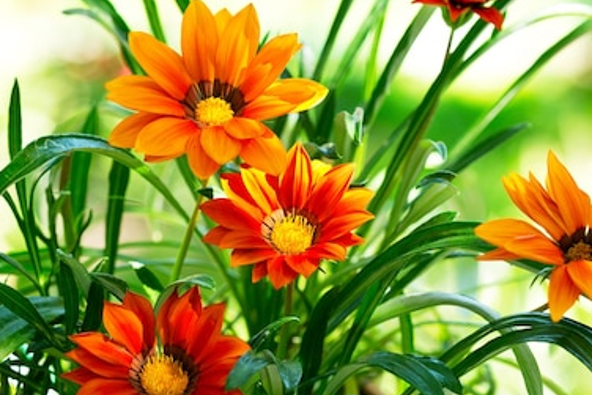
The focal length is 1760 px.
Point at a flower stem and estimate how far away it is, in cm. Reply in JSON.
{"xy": [186, 241], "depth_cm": 61.8}
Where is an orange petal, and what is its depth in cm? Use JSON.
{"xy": [520, 239], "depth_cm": 55.3}
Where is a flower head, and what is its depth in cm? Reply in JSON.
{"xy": [211, 93], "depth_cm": 59.3}
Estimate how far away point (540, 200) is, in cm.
57.2
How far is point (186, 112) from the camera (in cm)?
58.9
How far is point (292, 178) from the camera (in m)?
0.58
